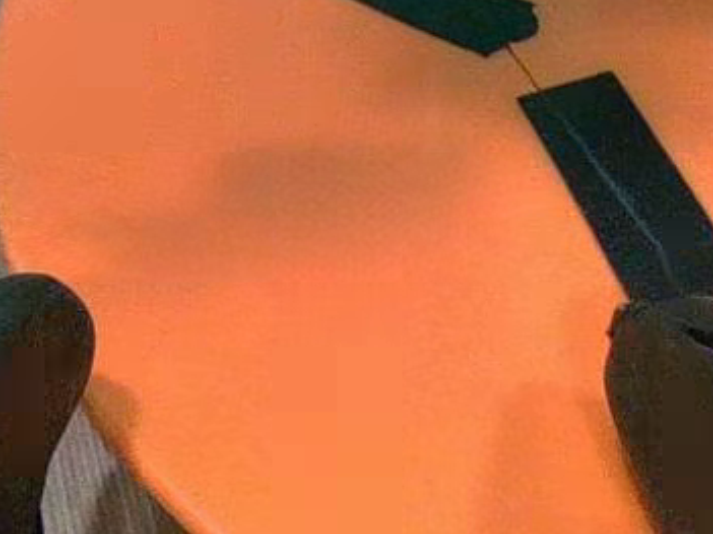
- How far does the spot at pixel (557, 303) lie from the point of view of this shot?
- Estimated at 0.125 metres.
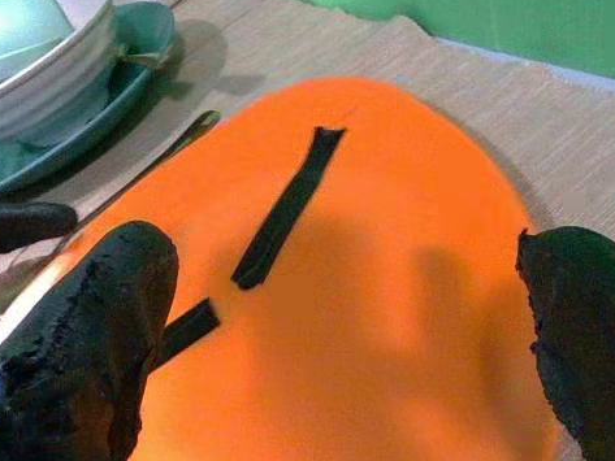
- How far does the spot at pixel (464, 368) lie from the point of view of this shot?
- Estimated at 0.162 metres.
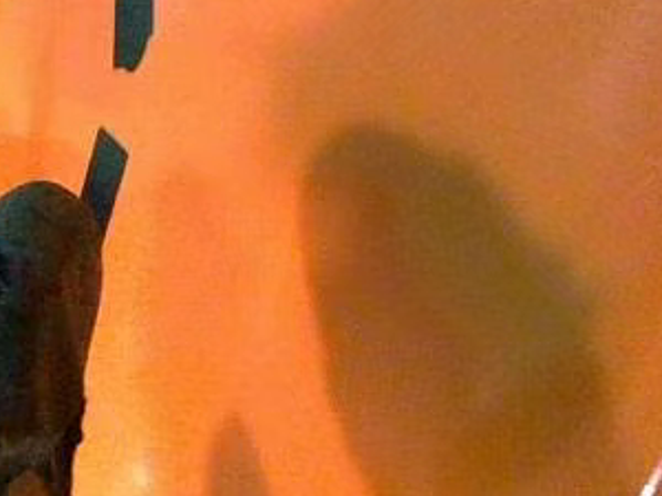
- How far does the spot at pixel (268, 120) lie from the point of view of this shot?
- Estimated at 0.129 metres.
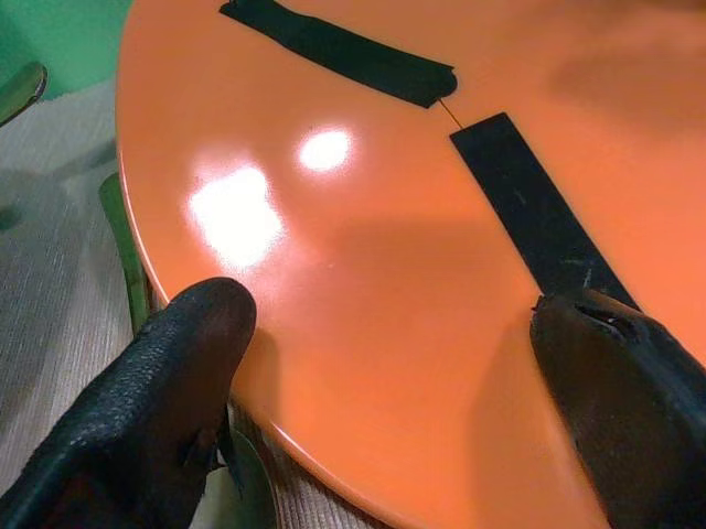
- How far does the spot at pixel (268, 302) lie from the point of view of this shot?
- Estimated at 0.115 metres.
